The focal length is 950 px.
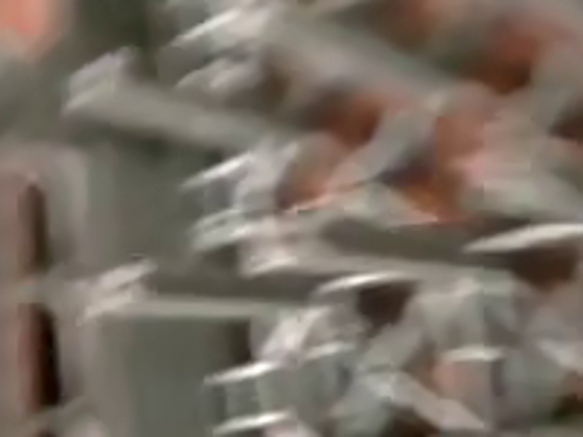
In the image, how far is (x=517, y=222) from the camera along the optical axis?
0.25 m

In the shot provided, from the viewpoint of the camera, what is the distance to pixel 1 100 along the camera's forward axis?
28.7 cm

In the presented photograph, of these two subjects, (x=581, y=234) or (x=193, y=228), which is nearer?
(x=581, y=234)

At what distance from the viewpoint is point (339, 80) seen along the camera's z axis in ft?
0.97

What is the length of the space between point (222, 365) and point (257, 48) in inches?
4.18

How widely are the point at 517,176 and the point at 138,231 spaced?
127mm

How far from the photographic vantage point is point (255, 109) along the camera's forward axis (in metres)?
0.32

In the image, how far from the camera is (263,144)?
1.002 feet

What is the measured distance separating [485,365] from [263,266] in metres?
0.08

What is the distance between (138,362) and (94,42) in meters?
0.11

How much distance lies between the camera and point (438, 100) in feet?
0.87

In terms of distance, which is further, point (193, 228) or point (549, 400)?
point (193, 228)

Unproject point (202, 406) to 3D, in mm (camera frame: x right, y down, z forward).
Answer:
(-28, 61, 310)

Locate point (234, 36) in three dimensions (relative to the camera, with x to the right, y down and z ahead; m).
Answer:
(-0.018, -0.061, 0.320)

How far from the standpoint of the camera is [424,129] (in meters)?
0.28

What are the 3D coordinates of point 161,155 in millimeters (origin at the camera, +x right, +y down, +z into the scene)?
(-43, -21, 326)

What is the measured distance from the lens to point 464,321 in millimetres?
254

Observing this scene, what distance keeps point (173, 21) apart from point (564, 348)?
18.2 cm

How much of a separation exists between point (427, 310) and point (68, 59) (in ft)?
0.46

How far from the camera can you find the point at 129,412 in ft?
0.95
